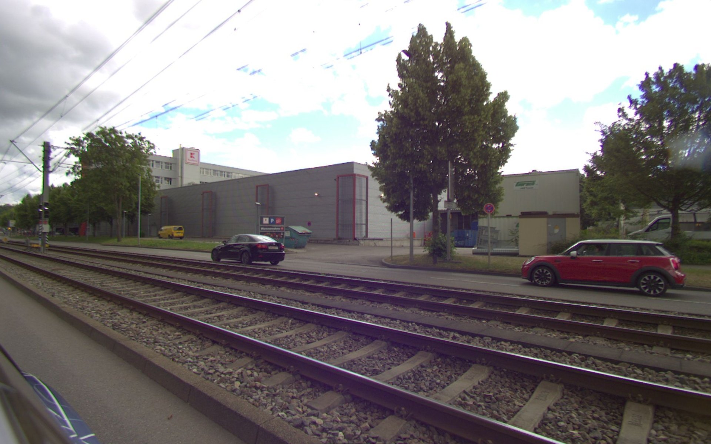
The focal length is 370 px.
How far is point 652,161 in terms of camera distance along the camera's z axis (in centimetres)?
1576

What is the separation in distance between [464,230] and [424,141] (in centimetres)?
3528

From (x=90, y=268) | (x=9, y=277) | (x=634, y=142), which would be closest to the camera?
(x=9, y=277)

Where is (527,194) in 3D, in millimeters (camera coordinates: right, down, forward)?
(11682, -1699, 24254)

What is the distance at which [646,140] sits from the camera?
16.2 metres

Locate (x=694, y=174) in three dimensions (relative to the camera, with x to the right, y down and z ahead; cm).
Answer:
(1386, -183, 1488)

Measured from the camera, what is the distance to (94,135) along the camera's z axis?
1791 inches

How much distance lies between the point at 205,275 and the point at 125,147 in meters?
43.4

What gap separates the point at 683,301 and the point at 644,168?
33.6ft

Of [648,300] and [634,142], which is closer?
[648,300]

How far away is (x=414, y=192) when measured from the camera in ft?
62.5

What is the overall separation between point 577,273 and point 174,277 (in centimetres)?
1162

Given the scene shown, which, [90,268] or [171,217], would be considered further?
[171,217]

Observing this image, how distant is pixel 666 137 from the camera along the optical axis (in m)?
16.4

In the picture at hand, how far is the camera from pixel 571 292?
947cm

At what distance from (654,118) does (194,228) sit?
62.5 meters

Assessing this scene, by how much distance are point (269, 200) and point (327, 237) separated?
12.0m

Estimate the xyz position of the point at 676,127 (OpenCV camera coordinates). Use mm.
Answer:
(13703, -3827, 15493)

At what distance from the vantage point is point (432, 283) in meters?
10.8

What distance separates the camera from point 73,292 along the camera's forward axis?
8299 millimetres

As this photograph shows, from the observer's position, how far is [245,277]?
34.7 feet

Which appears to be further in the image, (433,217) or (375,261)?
(375,261)

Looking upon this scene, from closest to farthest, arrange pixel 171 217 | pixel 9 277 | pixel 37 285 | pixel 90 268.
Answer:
1. pixel 37 285
2. pixel 9 277
3. pixel 90 268
4. pixel 171 217
